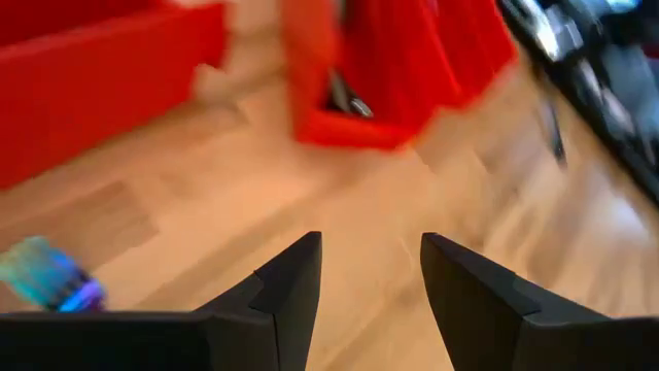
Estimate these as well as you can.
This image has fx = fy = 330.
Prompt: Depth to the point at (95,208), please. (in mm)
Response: I'd estimate 201 millimeters.

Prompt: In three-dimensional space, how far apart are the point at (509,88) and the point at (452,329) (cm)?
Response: Approximately 51.2 centimeters.

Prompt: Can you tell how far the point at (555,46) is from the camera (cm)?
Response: About 54.1 centimeters.

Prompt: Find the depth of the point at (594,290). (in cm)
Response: 39.5 centimeters from the camera.

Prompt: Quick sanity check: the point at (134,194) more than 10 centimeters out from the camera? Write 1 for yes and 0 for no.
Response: 1

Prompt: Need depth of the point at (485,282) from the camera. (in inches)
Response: It's roughly 2.7 inches from the lens.

